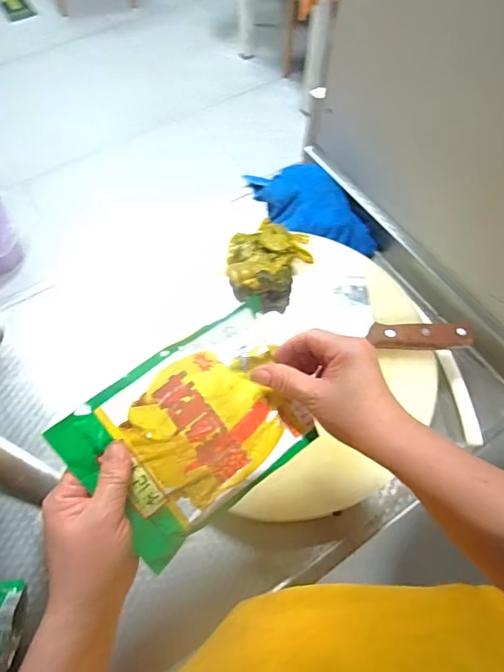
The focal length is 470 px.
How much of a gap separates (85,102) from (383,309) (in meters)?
2.156

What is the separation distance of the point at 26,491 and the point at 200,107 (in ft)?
7.407

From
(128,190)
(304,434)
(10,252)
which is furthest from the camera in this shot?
(128,190)

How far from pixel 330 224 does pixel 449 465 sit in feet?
1.372

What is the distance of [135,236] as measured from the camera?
2334 millimetres

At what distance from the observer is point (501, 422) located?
0.586 metres

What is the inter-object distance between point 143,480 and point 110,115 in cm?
232.0

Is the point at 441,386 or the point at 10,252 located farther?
the point at 10,252

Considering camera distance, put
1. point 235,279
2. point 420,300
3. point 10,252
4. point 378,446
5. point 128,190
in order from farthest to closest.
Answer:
point 128,190 > point 10,252 > point 420,300 > point 235,279 > point 378,446

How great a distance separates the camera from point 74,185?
6.970 feet

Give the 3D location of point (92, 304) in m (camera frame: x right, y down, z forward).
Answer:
(-0.258, -0.051, 0.753)

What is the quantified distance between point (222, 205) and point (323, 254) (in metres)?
1.807

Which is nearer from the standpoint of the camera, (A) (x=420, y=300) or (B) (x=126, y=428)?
(B) (x=126, y=428)

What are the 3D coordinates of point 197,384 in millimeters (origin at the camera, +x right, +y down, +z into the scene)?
(-44, 39, 375)

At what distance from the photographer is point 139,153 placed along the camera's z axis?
7.232 ft

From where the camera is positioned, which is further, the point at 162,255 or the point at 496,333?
the point at 162,255

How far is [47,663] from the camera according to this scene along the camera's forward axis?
28.9 centimetres

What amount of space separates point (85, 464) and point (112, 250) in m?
2.118

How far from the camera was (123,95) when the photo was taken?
2.258 m

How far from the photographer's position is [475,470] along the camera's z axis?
0.344m

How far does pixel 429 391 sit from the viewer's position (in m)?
0.549

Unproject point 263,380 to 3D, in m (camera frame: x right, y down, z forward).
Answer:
(0.009, 0.035, 0.367)

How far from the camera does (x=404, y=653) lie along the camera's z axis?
8.56 inches
